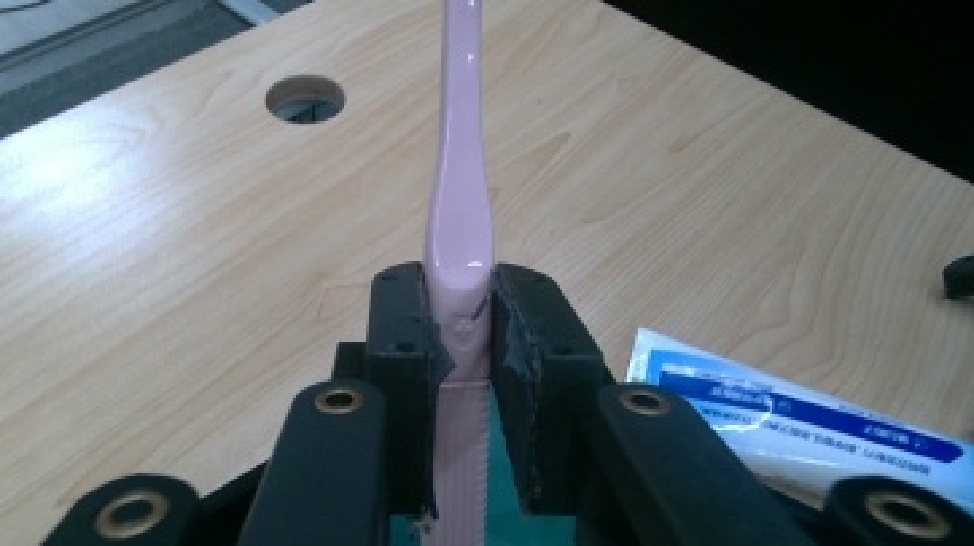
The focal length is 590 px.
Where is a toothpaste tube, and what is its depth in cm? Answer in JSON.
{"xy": [808, 439], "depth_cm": 22.8}
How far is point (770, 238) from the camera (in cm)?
32.2
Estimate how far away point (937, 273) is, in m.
0.317
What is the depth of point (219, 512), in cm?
6.9
